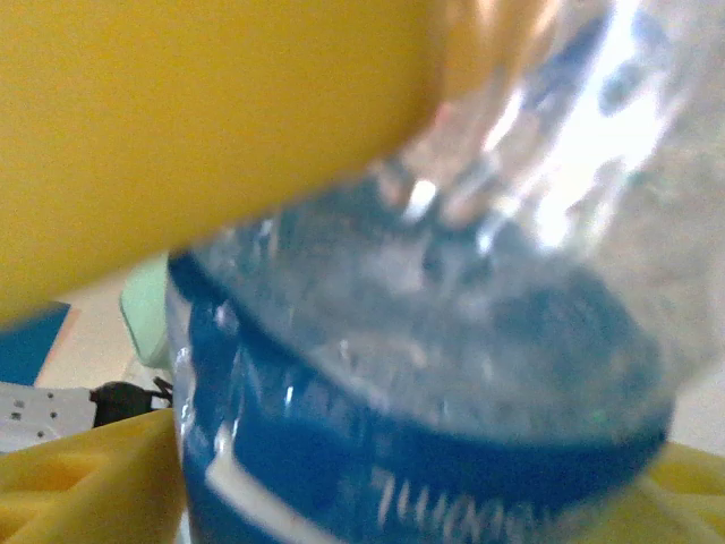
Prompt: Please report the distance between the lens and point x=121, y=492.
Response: It's 63 mm away.

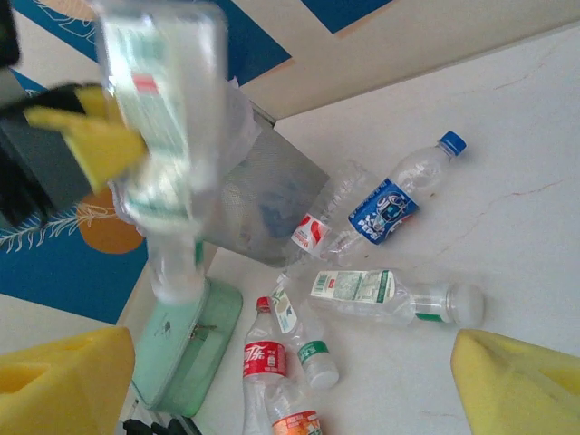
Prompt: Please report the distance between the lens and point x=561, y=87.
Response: It's 405 mm away.

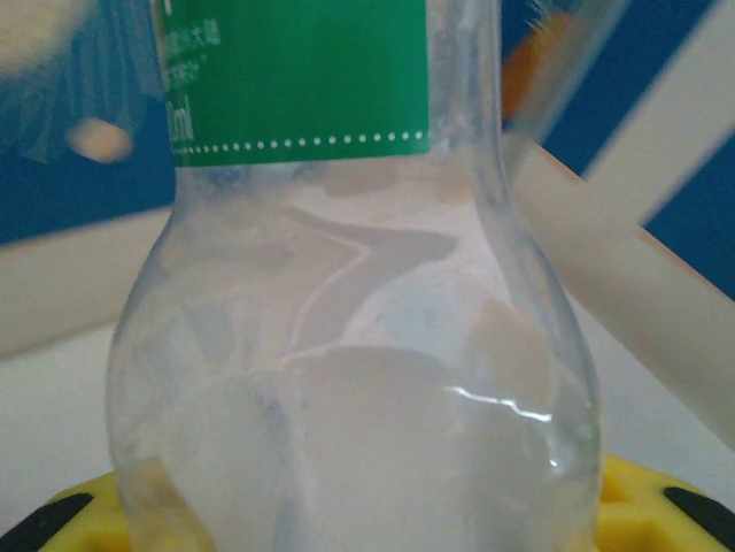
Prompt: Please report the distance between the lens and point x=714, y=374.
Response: It's 645 mm away.

